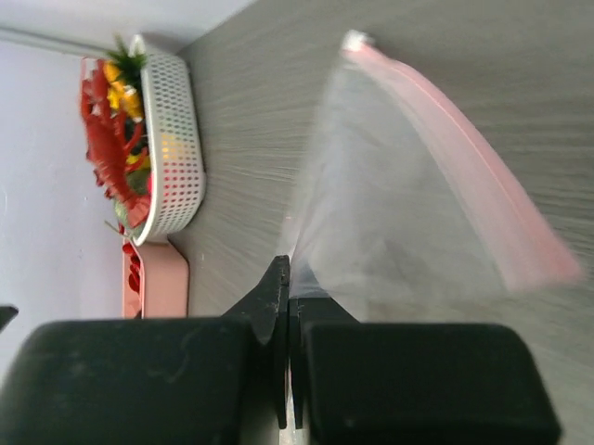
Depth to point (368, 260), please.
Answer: About 27.9 centimetres
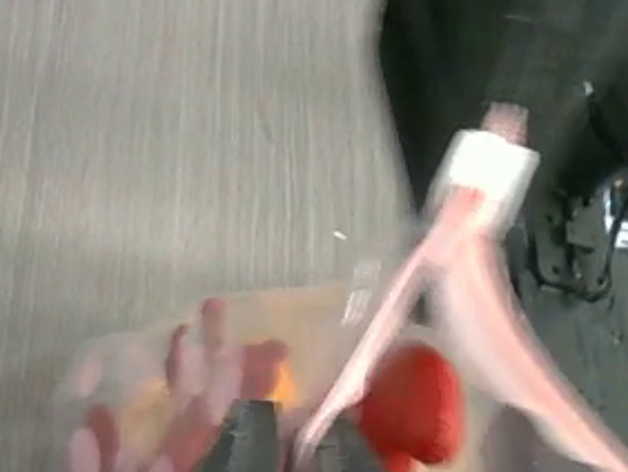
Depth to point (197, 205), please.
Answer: About 50.6 centimetres
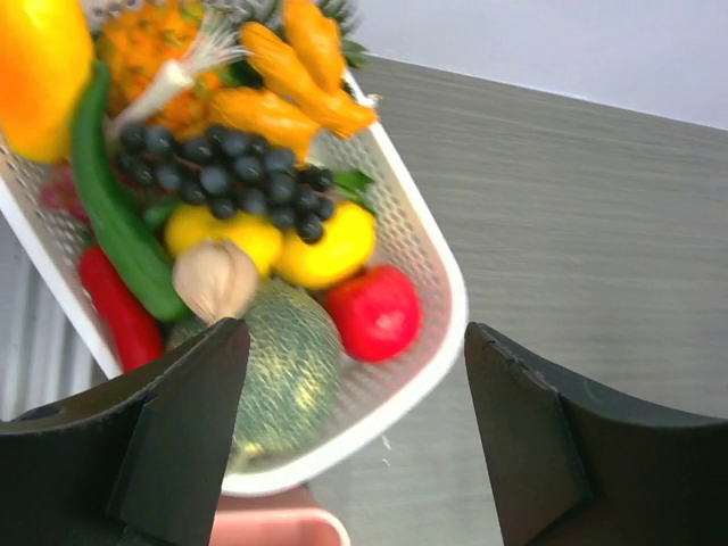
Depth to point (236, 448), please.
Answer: About 27.5 centimetres
